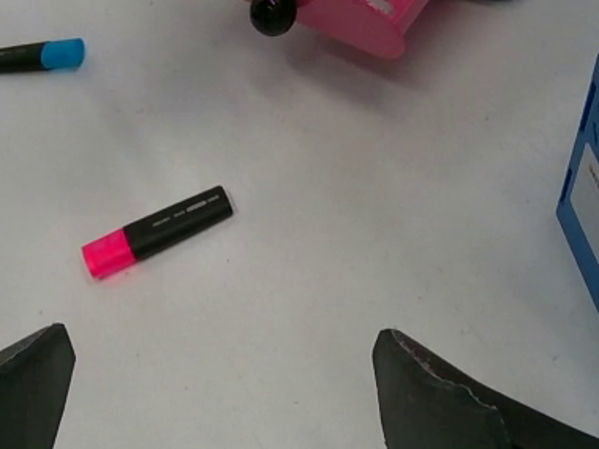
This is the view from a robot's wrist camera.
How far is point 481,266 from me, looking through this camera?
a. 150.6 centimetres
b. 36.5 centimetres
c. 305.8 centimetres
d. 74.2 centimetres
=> b
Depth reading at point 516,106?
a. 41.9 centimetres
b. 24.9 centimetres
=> a
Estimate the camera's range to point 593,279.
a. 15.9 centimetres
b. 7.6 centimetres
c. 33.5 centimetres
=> c
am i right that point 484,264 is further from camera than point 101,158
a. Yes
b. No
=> b
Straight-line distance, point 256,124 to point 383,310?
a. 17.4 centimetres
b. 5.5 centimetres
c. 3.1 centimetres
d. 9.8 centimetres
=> a
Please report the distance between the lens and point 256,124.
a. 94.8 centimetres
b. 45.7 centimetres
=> b
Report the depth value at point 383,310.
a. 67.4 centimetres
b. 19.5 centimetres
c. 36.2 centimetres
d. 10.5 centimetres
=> c
